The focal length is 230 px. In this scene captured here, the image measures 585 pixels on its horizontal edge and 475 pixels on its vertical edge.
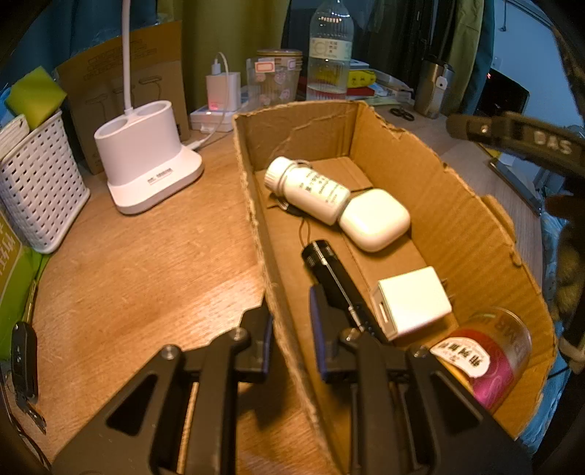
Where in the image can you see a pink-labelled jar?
[486,356]

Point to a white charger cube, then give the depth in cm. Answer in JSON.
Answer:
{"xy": [411, 303], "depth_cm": 10.8}

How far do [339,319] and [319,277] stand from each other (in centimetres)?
4.4

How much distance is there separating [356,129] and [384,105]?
332mm

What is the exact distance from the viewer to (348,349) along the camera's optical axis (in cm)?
7.3

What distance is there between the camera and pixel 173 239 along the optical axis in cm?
15.7

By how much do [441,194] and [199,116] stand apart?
306mm

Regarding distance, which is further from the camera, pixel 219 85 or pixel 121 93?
pixel 219 85

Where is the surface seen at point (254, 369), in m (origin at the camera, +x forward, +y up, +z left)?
(0.066, -0.045, 0.012)

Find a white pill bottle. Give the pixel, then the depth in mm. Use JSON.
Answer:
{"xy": [306, 188], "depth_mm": 156}

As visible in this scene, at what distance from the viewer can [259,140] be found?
188mm

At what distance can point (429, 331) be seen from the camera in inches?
4.59

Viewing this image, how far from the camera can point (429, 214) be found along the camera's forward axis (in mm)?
140

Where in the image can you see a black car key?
[23, 362]

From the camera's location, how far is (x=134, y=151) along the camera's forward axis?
0.167m

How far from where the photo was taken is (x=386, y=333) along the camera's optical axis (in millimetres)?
112

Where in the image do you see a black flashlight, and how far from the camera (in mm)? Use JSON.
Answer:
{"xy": [338, 283], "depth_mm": 125}

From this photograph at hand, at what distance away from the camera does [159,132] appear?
0.179m

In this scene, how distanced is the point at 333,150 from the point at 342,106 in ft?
0.158

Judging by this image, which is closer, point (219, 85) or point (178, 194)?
point (178, 194)

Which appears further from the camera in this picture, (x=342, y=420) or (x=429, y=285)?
(x=429, y=285)

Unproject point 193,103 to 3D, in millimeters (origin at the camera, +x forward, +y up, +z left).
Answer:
(322, 237, 171)

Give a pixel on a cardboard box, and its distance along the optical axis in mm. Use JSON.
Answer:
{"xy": [471, 234], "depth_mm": 106}
